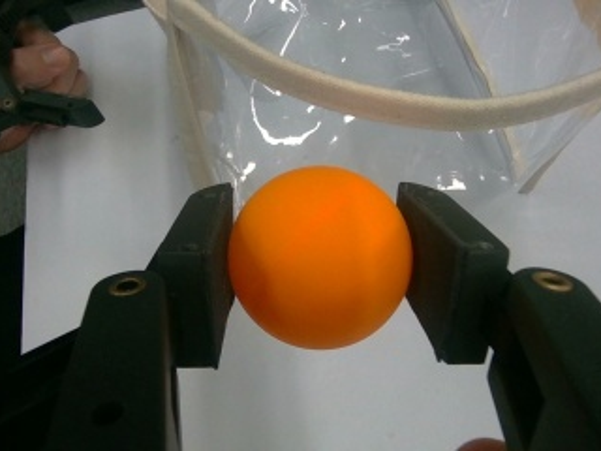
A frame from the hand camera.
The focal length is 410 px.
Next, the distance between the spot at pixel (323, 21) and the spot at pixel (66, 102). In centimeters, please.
24.0
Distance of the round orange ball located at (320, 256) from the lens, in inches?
3.4
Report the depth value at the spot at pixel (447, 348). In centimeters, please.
8.4
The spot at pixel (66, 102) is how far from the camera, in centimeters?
23.3
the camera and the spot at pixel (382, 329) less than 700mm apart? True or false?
True.
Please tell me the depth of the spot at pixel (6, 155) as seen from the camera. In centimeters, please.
116.2
